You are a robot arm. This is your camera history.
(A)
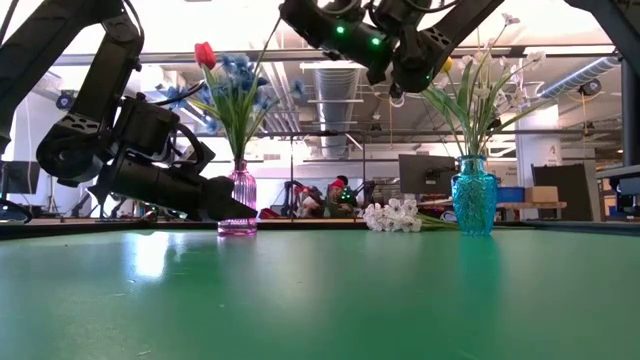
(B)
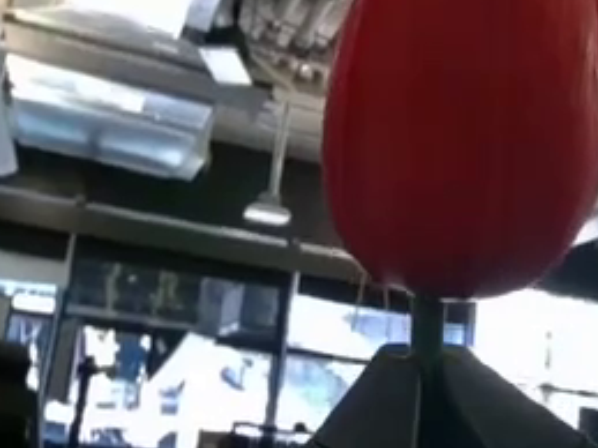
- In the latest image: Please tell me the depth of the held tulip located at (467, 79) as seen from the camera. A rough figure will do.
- roughly 90 mm
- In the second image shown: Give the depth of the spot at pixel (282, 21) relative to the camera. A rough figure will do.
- roughly 3249 mm
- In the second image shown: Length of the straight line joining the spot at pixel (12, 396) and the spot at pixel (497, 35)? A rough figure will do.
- roughly 276 mm
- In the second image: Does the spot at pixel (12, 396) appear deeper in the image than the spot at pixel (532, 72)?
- yes
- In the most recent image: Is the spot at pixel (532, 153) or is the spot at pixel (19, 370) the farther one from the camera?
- the spot at pixel (19, 370)
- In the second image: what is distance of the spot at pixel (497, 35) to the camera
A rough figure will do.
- roughly 89 mm
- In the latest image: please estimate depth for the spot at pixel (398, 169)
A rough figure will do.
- roughly 94 mm
